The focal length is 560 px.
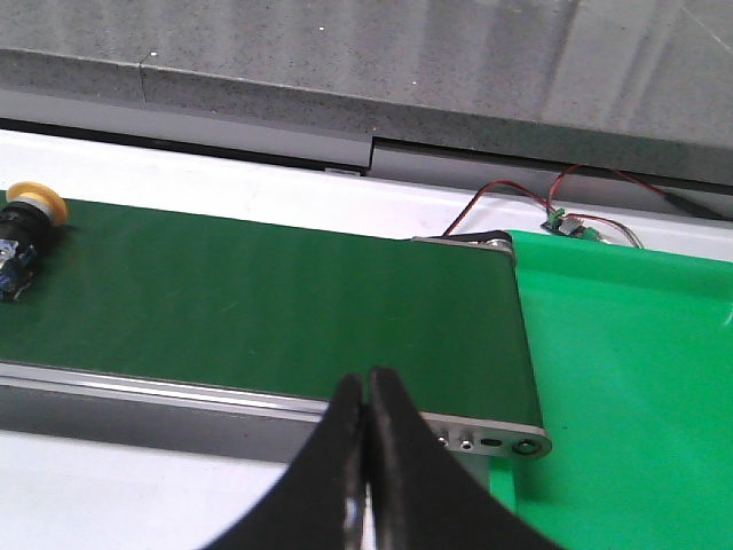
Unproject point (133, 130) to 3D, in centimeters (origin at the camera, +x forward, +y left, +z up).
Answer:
(56.6, 23.8, 13.3)

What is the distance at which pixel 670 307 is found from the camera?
0.476 meters

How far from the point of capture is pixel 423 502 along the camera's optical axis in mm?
69

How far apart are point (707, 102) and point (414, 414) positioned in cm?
62.7

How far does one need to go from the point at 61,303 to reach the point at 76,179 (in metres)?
0.241

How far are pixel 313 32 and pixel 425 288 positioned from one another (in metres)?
0.377

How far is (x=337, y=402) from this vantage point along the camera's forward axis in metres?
0.097

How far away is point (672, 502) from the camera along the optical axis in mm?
345

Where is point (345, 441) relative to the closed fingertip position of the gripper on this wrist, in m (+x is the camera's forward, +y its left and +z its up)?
(-0.032, 0.005, 0.005)

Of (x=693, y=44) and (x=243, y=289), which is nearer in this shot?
(x=243, y=289)

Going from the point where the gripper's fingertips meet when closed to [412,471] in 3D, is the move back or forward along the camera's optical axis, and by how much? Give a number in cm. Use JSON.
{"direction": "back", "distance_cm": 4.1}

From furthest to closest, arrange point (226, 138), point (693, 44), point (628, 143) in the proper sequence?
point (693, 44) > point (226, 138) > point (628, 143)

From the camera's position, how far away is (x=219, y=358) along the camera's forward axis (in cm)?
32.0

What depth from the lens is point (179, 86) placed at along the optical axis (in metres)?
0.521

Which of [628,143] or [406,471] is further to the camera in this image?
[628,143]

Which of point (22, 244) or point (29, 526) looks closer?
point (29, 526)

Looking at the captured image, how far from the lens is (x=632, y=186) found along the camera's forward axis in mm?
563

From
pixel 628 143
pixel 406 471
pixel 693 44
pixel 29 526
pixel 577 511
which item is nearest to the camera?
pixel 406 471

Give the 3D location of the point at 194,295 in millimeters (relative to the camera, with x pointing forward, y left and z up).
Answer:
(351, 110, -20)

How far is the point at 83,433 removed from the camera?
1.141 feet

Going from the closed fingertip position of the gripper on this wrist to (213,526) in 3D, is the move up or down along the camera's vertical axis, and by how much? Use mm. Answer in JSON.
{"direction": "down", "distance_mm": 115}

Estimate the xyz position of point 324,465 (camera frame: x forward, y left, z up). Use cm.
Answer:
(7.8, 0.6, -2.8)

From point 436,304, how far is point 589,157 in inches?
10.38

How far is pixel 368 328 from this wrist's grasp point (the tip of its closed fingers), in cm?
23.0

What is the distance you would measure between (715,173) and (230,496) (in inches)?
19.81

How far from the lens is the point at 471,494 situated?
0.071 metres

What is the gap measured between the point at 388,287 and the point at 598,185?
0.303 meters
